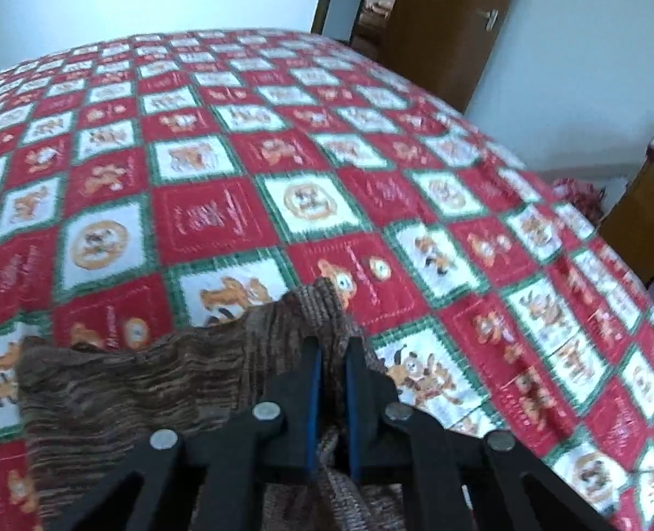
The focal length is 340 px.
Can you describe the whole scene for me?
A black gripper is holding a brown, striped knitted cloth over a bed-like surface. The surface is covered in a red, white and green checked fabric printed with cartoon animals. A brown door and pale walls can be seen in the background.
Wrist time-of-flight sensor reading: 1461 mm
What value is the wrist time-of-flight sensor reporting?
1461 mm
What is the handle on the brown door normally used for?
It is used to open and close the door.
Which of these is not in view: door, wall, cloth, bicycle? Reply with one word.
Bicycle
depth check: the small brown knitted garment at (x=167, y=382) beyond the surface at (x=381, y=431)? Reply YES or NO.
YES
